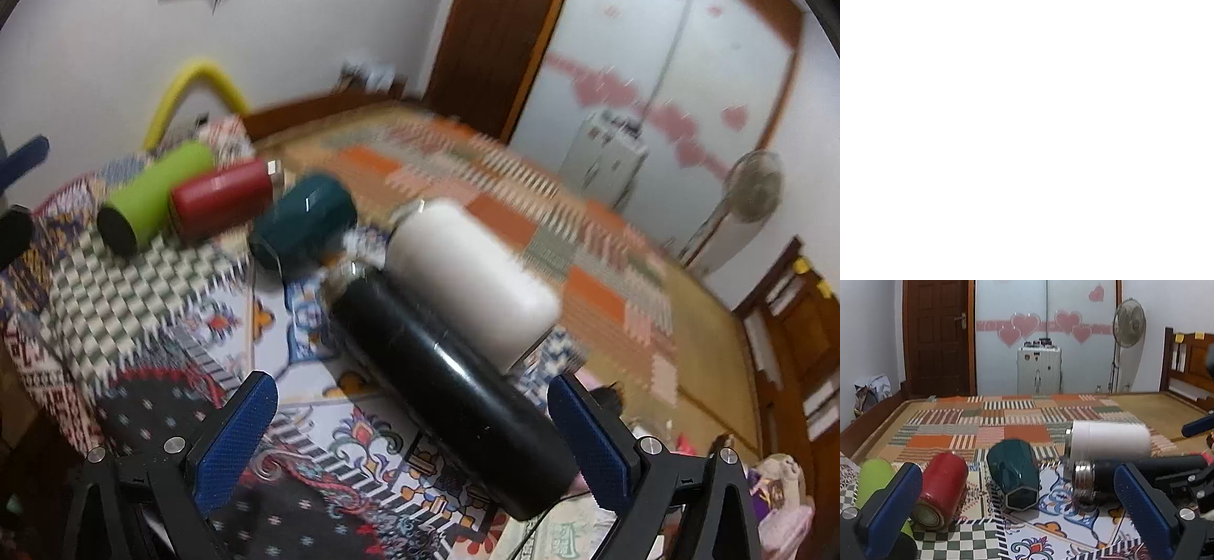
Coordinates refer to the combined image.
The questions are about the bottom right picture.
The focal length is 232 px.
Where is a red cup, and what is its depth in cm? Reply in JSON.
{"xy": [942, 491], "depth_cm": 24.1}
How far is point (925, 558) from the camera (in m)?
0.190
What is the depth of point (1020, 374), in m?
1.911
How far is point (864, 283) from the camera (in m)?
1.591
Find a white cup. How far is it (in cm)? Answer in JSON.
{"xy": [1108, 444], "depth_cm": 31.9}
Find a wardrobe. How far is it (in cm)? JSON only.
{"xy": [1045, 307], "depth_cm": 210.1}
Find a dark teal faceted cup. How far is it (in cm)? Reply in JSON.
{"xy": [1015, 476], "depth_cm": 27.1}
